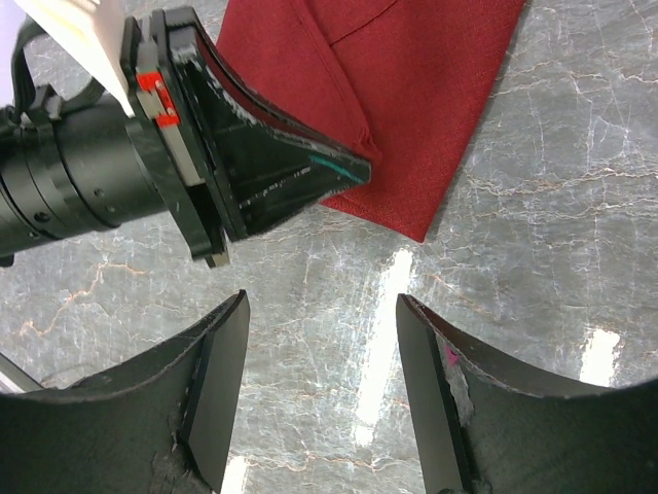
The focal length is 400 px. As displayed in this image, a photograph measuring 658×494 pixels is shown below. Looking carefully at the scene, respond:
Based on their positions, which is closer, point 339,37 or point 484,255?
point 484,255

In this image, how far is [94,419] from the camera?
0.167 feet

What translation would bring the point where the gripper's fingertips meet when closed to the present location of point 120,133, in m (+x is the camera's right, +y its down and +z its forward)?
(-0.081, -0.067, 0.011)

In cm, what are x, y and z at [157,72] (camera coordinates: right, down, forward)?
(-5.6, -5.8, 13.2)

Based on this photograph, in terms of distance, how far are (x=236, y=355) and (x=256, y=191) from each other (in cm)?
9.6

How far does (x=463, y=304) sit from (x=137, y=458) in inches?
8.70

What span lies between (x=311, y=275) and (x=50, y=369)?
389mm

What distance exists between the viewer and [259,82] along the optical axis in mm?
329

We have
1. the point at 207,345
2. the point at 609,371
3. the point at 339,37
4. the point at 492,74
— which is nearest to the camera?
the point at 207,345

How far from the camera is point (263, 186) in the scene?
7.96 inches

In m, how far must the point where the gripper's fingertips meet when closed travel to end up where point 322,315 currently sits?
0.15

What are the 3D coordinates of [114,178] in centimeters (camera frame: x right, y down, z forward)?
(-8.7, -2.8, 16.3)

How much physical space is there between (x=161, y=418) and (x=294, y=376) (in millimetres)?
248

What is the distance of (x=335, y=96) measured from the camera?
298mm

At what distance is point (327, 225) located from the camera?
302 mm

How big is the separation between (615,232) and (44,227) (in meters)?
0.28

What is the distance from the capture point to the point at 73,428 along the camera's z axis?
48 millimetres

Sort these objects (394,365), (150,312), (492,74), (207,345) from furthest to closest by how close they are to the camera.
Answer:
(150,312) → (394,365) → (492,74) → (207,345)

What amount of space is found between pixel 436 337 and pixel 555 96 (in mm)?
201

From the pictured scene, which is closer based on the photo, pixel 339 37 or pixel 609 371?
pixel 609 371

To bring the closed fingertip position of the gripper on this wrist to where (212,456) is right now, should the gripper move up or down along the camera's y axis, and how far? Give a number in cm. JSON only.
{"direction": "down", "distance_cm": 3.2}

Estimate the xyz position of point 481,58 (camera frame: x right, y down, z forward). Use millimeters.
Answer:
(96, -118, 247)

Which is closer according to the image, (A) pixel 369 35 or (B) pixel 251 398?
(A) pixel 369 35

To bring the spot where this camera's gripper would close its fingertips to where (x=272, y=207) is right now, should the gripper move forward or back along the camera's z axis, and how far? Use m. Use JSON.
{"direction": "forward", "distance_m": 0.067}

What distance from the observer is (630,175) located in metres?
0.21

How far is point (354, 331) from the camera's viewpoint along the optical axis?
28.7 cm

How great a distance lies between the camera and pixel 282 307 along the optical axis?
0.32 metres
